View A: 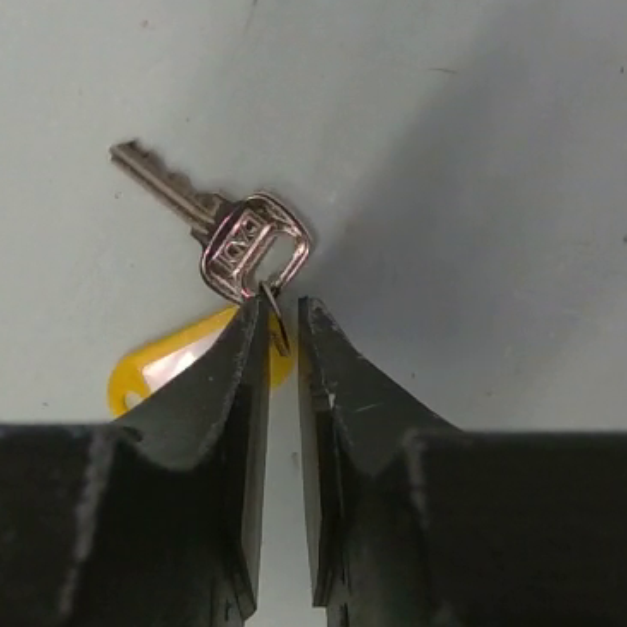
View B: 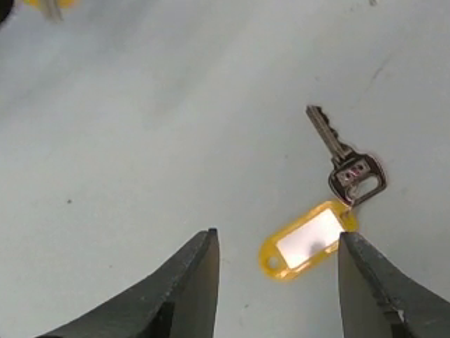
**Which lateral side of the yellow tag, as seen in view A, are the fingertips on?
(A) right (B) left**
A

